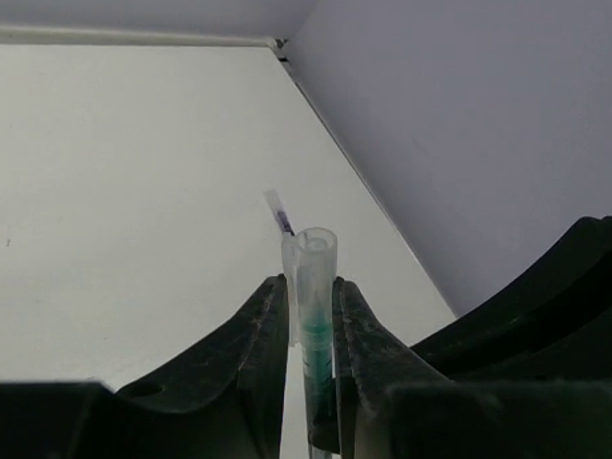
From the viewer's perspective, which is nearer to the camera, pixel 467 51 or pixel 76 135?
pixel 76 135

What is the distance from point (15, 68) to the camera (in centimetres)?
48.3

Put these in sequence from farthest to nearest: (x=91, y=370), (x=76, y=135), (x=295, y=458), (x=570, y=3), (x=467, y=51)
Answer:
(x=467, y=51) → (x=570, y=3) → (x=76, y=135) → (x=295, y=458) → (x=91, y=370)

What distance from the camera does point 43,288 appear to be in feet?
1.288

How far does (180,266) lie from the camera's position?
1.565 ft

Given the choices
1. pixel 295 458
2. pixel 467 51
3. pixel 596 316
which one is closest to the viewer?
pixel 596 316

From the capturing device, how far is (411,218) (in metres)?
0.753

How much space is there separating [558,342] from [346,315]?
0.087 metres

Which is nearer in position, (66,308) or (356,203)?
(66,308)

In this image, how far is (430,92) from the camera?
698 millimetres

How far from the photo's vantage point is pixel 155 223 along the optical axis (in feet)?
1.591

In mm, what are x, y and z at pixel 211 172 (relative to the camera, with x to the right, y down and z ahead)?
(-101, -60, 564)

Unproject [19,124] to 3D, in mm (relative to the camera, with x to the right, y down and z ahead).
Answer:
(-245, -89, 455)

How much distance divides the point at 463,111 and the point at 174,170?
380 mm

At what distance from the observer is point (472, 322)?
0.182 meters

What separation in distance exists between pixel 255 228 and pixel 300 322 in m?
0.409

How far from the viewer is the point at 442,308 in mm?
688

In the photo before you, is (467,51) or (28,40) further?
(467,51)

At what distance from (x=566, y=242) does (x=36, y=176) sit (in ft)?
1.350

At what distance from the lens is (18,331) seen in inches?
14.42

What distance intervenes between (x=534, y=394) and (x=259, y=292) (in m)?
0.101

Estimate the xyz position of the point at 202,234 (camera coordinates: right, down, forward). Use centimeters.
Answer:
(-10.0, 0.5, 51.2)

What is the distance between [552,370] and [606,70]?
0.537 m
